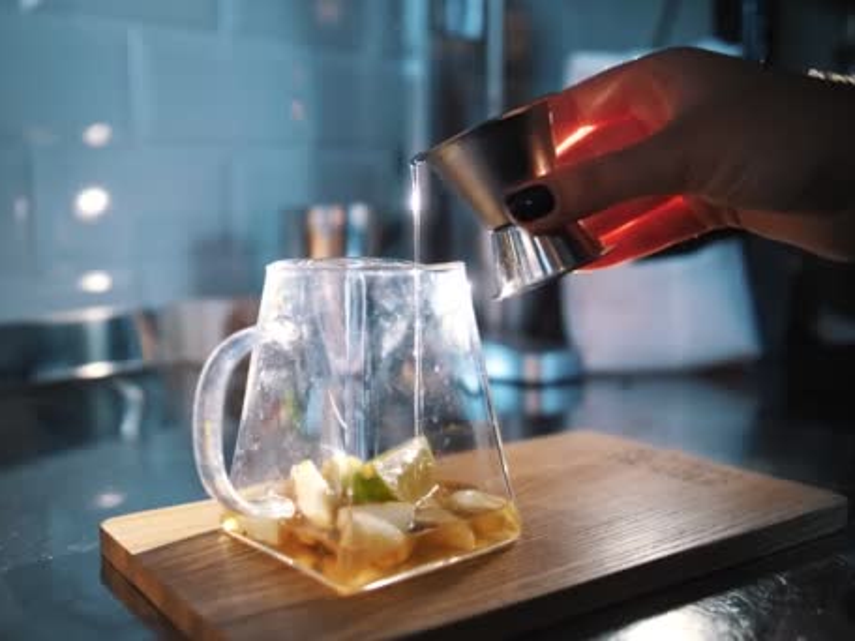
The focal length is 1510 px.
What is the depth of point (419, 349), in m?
0.614
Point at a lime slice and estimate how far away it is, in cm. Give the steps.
Pixel: (396, 475)
Edge pixels: (353, 493), (434, 458)
Size in the image = √((434 - 353)² + (493 - 458)²) = 88 px
True size ≈ 3.4 cm
Distance from the camera = focal length · true size / size in the image = 1510 · 3.4 / 88 = 58.3 cm
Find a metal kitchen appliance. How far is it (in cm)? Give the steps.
Pixel: (490, 186)
Edge pixels: (480, 124), (546, 282)
Size in the image = √((546 - 480)² + (282 - 124)²) = 171 px
True size ≈ 6.6 cm
Distance from the camera = focal length · true size / size in the image = 1510 · 6.6 / 171 = 58.3 cm
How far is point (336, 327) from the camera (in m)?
0.603
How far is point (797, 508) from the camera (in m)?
0.635
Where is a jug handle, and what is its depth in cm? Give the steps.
Pixel: (214, 430)
Edge pixels: (214, 349), (237, 512)
Size in the image = √((237 - 214)² + (512 - 349)²) = 165 px
True size ≈ 6.2 cm
Distance from the camera = focal length · true size / size in the image = 1510 · 6.2 / 165 = 56.7 cm
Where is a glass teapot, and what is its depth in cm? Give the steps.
Pixel: (359, 424)
Edge pixels: (325, 259), (392, 581)
Size in the image = √((392 - 325)² + (581 - 259)²) = 329 px
True size ≈ 13.1 cm
Distance from the camera = focal length · true size / size in the image = 1510 · 13.1 / 329 = 60.1 cm
